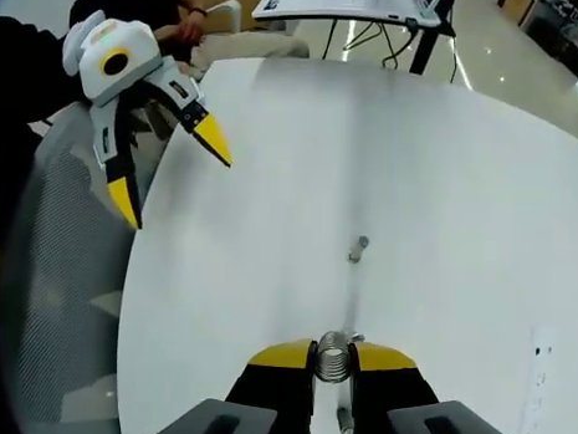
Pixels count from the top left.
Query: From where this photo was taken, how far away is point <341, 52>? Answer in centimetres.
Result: ~159.6 centimetres.
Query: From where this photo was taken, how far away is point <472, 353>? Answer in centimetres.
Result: ~22.7 centimetres.
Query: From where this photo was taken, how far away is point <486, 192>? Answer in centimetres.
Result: ~30.5 centimetres.
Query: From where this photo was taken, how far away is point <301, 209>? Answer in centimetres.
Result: ~31.4 centimetres.
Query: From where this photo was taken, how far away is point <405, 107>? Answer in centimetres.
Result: ~37.0 centimetres.
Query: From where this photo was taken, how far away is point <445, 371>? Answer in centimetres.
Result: ~22.4 centimetres.
